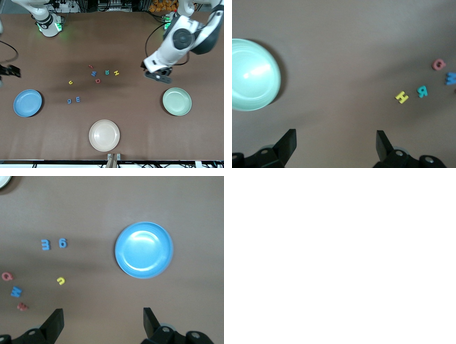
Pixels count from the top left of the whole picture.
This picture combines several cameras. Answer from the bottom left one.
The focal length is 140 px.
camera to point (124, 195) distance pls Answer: 0.451 m
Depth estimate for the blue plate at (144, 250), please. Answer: 0.480 m
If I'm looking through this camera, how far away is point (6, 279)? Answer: 0.503 m
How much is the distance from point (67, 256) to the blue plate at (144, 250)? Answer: 0.277 m
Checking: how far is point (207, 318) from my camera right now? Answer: 0.543 m
